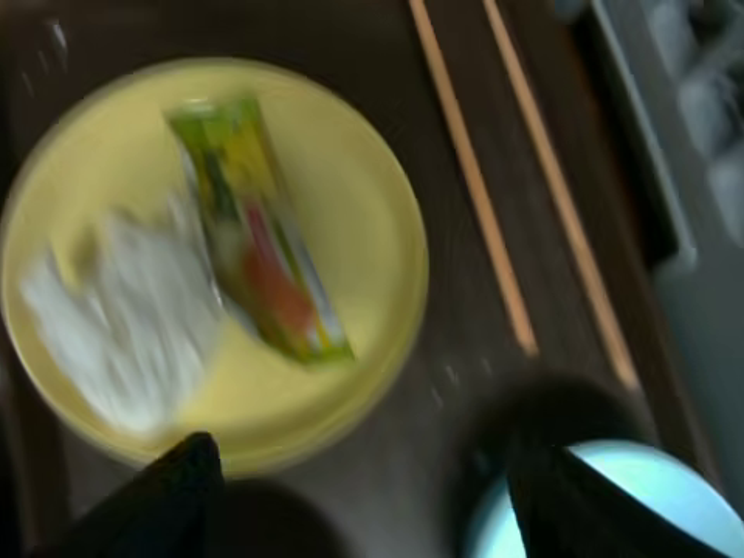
How much further along its pointing direction must the tool tip go to reach the level of the snack wrapper, in cm? Number only.
14.3
Is the yellow plate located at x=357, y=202 less than 10 centimetres from the gripper's fingertips? Answer yes or no.
No
How far should the hand move laterally to line up with the crumpled tissue, in cm? Number only. Positive means right.
-9.4
Determine whether the gripper is lined up with the snack wrapper to a tolerance of 3 centimetres. Answer yes or no.
No
